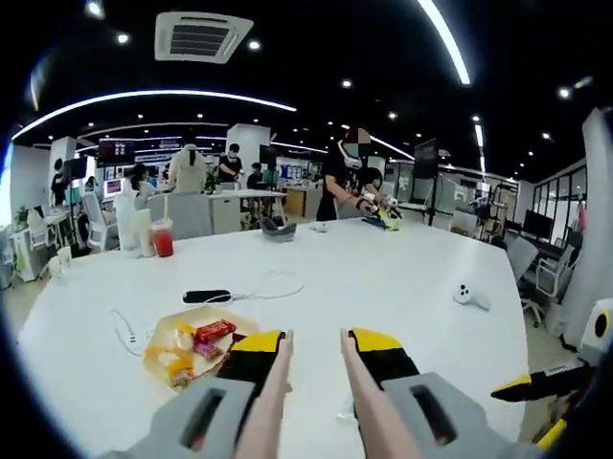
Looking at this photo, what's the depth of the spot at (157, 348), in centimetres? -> Approx. 21.3 cm
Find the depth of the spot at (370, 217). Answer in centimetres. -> Approx. 153.6 cm
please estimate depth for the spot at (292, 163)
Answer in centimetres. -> Approx. 565.8 cm
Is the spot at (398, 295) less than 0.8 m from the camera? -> Yes
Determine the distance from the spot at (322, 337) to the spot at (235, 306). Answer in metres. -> Approx. 0.203 m
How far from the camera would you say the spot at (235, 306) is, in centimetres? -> Approx. 40.8 cm
